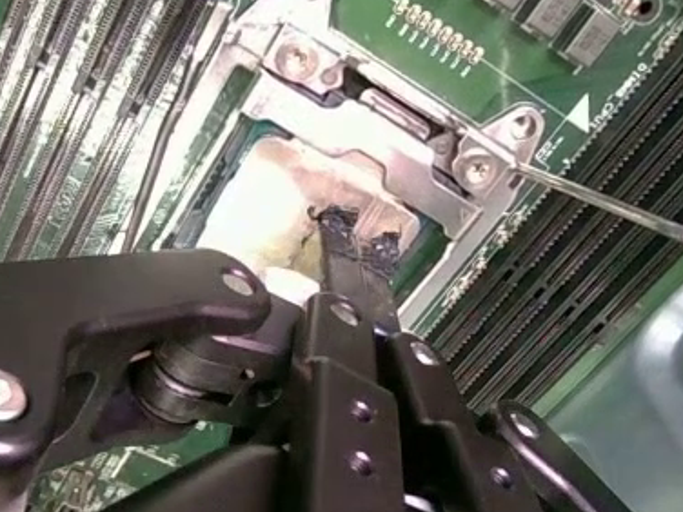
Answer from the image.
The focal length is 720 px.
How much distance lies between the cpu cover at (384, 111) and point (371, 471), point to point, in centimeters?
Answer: Approximately 9.2 cm
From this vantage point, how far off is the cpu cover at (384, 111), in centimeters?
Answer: Approximately 15.5 cm
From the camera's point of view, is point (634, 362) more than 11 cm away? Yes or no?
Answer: Yes
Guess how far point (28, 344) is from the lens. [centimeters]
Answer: Approximately 7.6 cm
